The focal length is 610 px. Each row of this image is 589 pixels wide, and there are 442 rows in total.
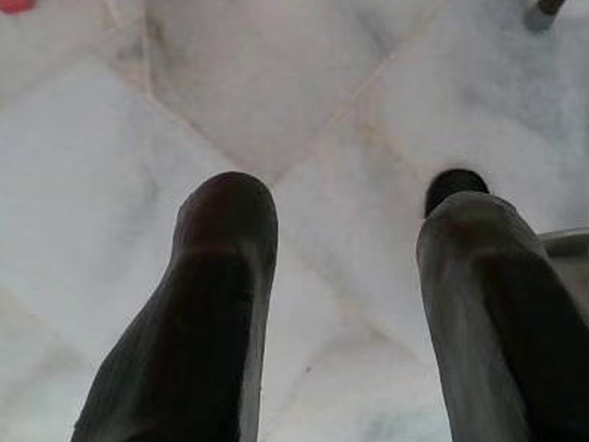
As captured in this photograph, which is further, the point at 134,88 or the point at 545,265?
the point at 134,88

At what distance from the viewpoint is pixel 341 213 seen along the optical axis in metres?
0.658

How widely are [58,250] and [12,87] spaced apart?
0.199m

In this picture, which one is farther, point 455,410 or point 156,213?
point 156,213

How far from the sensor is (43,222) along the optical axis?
0.708 metres

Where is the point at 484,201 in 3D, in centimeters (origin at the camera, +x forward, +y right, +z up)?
(9.6, 3.0, 0.3)

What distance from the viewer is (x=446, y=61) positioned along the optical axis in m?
0.634

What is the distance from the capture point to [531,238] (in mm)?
88

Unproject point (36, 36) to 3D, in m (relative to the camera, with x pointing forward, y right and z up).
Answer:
(0.689, -0.301, 0.214)

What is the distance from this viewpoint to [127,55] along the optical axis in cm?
67.7

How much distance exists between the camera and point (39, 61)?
0.691 meters

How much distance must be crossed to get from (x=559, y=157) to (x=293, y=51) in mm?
306

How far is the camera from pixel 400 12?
0.636 meters

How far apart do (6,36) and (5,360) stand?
0.385 metres

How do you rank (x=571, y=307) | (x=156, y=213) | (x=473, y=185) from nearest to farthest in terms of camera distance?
(x=571, y=307)
(x=473, y=185)
(x=156, y=213)

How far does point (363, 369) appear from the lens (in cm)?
66.4

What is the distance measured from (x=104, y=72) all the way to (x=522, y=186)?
0.480m

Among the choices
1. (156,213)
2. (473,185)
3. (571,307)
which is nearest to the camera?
(571,307)

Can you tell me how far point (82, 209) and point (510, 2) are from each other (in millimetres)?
528

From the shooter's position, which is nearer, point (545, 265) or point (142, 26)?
point (545, 265)

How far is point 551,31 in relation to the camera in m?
0.619

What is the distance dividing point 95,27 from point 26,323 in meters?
0.358

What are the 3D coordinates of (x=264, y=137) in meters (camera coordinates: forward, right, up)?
(0.664, -0.036, 0.092)
